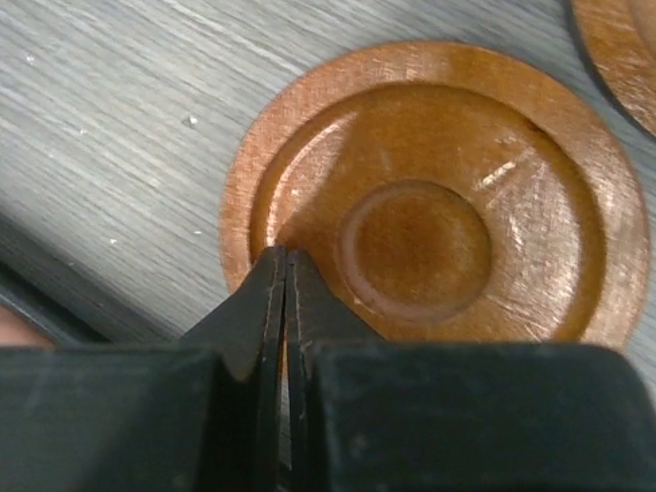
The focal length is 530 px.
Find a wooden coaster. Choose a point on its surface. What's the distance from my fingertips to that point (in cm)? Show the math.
Where the fingertips would meet: at (285, 259), depth ≈ 14.9 cm
Wooden coaster: at (457, 196), depth ≈ 13.5 cm
Ahead = object depth - fingertip depth = 13.5 - 14.9 = -1.4 cm
Right of the fingertips ≈ 4.4 cm
Down from the fingertips ≈ -1.8 cm
Total distance = √(ahead² + right² + down²) = √((-1.4)² + 4.4² + (-1.8)²) = 5.0 cm
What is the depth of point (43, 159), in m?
0.180
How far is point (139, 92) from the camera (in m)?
0.162
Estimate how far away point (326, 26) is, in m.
0.140
